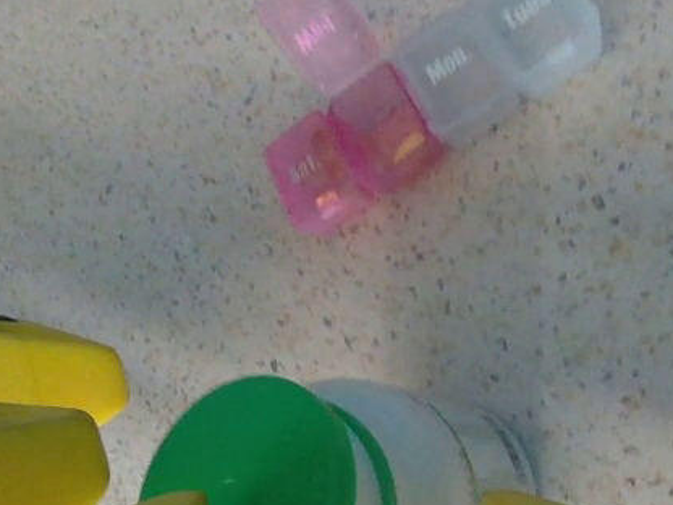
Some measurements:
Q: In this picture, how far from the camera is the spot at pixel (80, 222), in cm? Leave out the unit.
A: 31.2
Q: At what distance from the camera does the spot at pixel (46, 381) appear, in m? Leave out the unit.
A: 0.146
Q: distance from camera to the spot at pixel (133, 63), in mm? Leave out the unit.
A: 327
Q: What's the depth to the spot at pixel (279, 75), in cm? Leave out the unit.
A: 27.4
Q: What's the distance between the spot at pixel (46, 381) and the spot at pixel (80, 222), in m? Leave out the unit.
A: 0.182
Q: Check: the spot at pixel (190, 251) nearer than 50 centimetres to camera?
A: Yes
